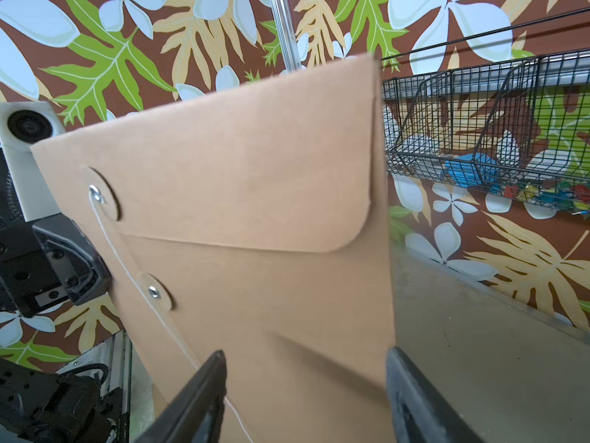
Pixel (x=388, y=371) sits 0.086 m from the camera.
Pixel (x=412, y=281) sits 0.584 m from the camera.
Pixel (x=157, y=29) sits 0.591 m from the camera.
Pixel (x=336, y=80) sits 0.052 m from the camera.
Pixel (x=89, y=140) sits 0.119 m from the camera.
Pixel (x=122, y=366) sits 0.633 m from the camera.
